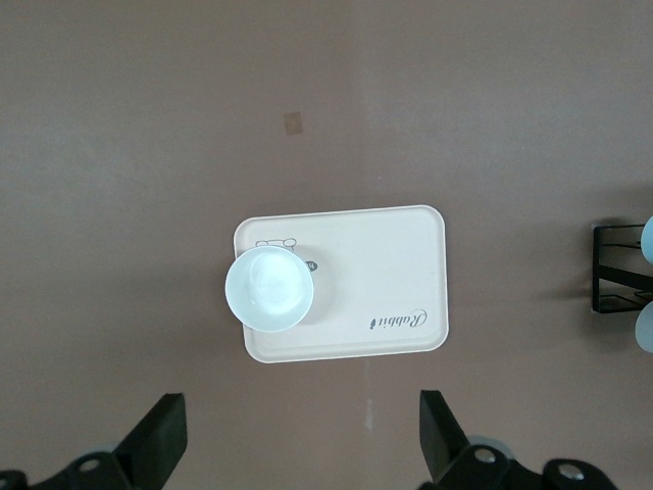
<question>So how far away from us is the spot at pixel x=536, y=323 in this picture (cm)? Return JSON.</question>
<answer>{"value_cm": 59.8}</answer>
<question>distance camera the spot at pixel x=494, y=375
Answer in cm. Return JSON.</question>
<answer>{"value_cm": 60.9}</answer>
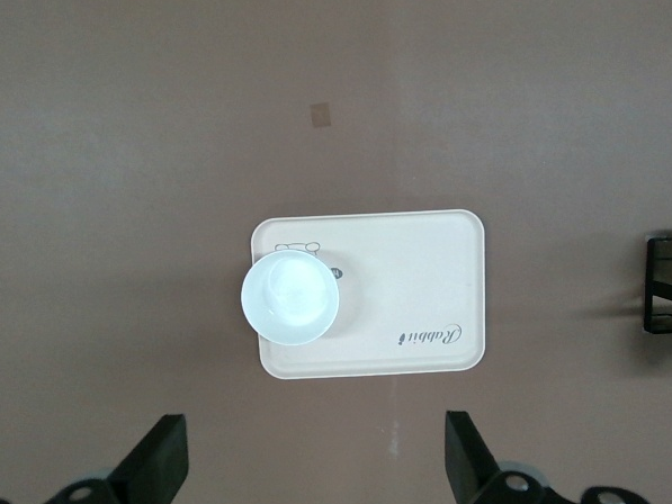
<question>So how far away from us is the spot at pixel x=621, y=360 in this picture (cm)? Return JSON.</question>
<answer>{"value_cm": 59.3}</answer>
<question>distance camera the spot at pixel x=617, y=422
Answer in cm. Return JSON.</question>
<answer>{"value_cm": 60.4}</answer>
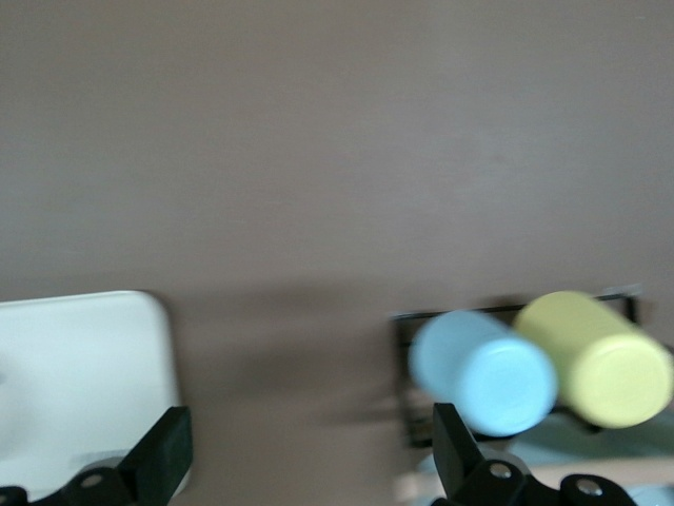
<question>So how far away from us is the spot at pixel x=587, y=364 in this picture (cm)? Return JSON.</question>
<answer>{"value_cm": 24.2}</answer>
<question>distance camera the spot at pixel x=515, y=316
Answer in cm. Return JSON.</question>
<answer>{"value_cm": 39.5}</answer>
